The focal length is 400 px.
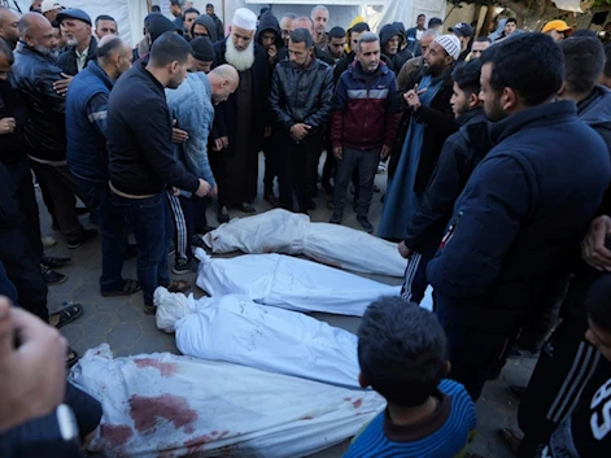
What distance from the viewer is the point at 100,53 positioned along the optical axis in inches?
120

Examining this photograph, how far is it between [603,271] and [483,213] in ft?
2.31

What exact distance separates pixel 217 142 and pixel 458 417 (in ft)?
11.8

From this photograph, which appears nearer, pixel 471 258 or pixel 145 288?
pixel 471 258

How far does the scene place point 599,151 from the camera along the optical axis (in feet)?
5.25

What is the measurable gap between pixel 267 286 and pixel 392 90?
2407mm

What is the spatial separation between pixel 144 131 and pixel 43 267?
1.99 meters

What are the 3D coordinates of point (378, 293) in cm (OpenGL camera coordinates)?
(59, -53, -330)

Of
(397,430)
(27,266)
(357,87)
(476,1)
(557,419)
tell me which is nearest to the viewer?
(397,430)

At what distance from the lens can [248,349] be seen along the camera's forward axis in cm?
250

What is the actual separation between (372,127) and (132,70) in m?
2.48

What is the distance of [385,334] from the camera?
1106mm

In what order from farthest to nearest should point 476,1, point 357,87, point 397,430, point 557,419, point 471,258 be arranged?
point 476,1 > point 357,87 > point 557,419 > point 471,258 > point 397,430

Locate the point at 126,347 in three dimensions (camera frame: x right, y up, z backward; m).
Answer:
(-1.28, -0.84, -2.83)

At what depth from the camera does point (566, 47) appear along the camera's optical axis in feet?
6.35

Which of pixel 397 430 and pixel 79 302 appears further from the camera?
pixel 79 302

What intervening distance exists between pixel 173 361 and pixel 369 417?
115 cm

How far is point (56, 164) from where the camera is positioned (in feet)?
11.8

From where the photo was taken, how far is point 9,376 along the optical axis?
59 centimetres

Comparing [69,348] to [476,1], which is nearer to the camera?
[69,348]

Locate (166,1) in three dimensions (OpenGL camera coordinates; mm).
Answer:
(-3486, 5695, -9960)

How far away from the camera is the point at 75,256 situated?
3.87 m

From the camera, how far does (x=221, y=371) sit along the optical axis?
7.51 feet
